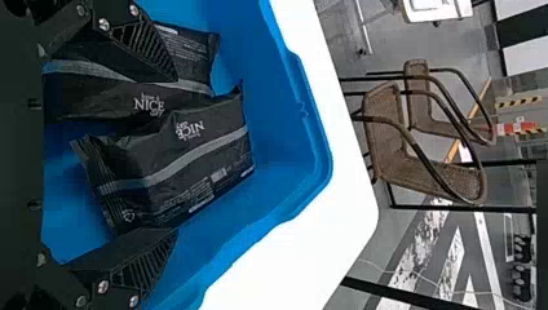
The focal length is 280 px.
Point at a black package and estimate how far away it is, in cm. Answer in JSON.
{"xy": [162, 169], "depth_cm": 18.3}
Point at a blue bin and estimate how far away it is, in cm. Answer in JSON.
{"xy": [265, 202], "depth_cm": 22.8}
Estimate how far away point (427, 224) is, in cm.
276.0
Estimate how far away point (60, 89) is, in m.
0.158
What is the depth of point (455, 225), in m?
3.398
